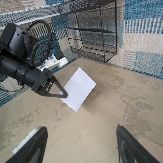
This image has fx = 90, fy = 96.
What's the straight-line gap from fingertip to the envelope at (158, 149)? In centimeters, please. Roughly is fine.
about 30 centimeters
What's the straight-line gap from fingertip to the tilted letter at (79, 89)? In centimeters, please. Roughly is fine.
about 23 centimeters
